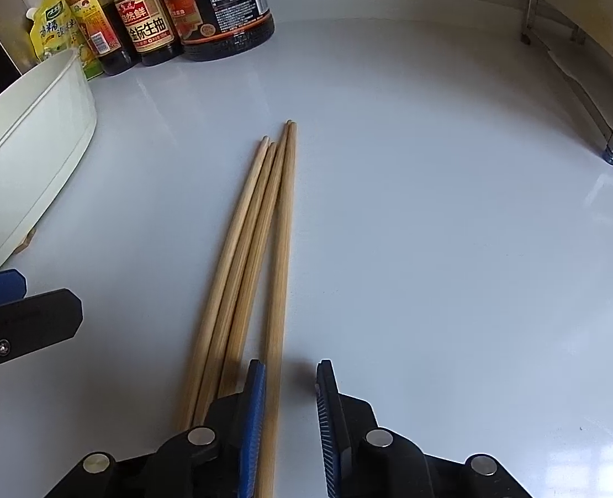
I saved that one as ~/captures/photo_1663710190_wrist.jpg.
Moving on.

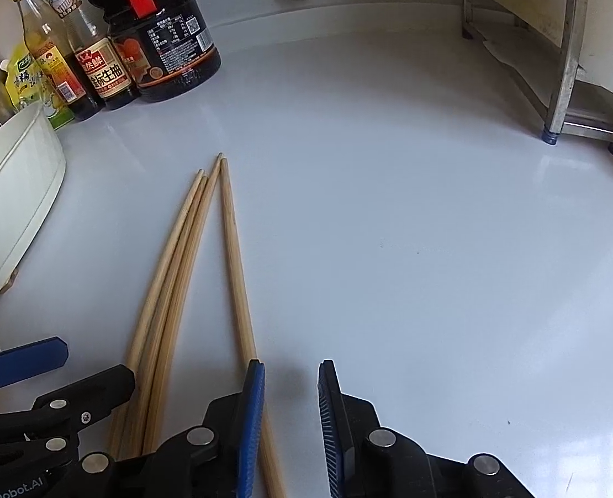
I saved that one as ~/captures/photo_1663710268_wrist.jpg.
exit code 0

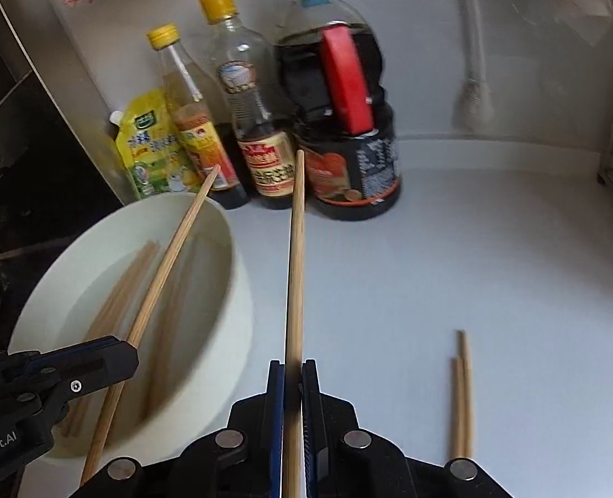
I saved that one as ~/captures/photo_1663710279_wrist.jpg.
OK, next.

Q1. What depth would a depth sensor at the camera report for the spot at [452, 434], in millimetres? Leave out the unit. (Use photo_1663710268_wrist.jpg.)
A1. 107

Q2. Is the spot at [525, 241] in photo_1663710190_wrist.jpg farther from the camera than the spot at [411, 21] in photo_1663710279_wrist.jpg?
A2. Nope.

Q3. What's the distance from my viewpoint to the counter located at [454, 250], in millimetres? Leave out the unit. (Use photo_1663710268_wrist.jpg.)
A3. 154

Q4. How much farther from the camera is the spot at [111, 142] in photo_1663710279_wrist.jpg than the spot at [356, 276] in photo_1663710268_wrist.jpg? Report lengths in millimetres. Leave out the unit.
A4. 269

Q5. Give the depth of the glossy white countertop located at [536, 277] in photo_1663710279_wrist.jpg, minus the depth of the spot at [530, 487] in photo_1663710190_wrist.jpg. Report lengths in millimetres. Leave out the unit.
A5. 172

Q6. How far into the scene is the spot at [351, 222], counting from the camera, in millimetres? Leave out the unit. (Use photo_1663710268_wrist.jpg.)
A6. 175

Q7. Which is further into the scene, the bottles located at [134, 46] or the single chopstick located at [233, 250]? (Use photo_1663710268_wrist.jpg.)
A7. bottles

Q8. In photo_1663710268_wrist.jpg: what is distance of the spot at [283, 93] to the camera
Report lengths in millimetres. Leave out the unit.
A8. 272

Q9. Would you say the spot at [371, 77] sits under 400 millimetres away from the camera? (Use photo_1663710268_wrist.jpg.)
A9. Yep.

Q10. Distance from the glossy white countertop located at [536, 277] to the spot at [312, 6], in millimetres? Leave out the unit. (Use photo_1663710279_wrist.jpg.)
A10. 304

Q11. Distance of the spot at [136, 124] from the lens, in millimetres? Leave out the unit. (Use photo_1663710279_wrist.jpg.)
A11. 418

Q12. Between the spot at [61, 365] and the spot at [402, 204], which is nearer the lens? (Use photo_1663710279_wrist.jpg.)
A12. spot at [61, 365]

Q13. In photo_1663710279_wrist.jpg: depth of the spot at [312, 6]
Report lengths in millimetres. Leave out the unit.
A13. 235

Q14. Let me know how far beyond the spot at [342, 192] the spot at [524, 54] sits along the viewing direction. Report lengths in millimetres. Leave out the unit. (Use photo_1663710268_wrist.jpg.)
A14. 40

